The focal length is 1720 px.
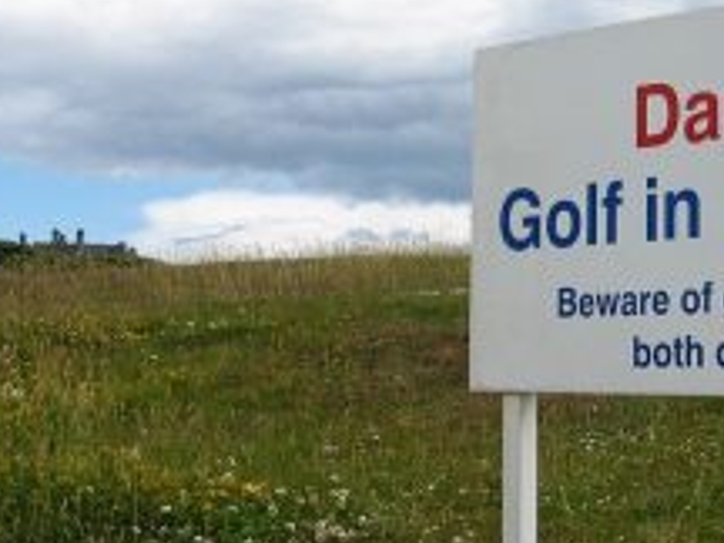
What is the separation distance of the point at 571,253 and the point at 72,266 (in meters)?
18.0

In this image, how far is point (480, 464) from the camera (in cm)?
972

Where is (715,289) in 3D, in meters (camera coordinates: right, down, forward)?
(0.86, 0.04, 4.13)

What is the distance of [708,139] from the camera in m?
4.23

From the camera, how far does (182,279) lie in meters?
19.3

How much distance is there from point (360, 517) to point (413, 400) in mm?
3385

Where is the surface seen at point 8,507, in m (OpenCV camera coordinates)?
(-1.69, 1.14, 8.35)

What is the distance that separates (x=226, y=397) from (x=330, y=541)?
4.09 m

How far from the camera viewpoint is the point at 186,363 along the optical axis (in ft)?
43.5

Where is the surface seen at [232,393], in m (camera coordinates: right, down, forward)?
(-0.90, 0.86, 12.18)

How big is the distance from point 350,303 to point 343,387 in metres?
3.60

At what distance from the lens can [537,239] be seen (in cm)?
459

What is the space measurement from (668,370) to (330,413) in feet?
24.2

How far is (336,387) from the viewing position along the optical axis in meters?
12.3

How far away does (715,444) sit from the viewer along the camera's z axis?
950 centimetres

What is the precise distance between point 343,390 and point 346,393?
0.11 meters

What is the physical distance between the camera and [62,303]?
17335mm

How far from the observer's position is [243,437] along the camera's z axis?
34.8 feet
